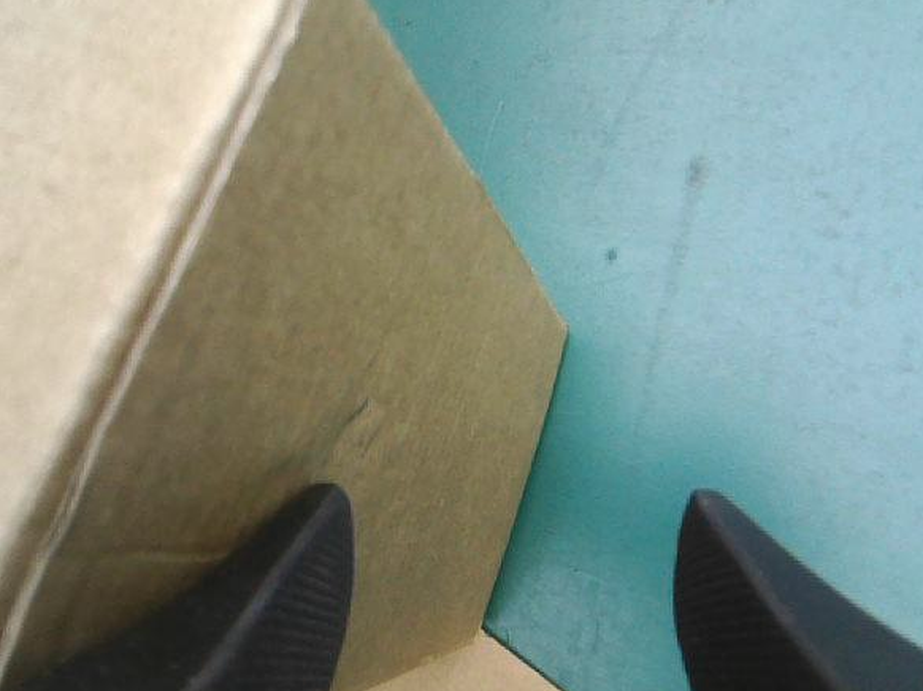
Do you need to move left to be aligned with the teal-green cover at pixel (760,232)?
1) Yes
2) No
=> 2)
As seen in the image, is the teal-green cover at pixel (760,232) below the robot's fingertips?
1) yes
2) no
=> 2)
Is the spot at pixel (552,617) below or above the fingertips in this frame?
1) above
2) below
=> 2)
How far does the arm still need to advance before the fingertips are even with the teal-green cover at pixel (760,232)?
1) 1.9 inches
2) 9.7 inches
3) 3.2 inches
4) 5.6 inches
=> 4)
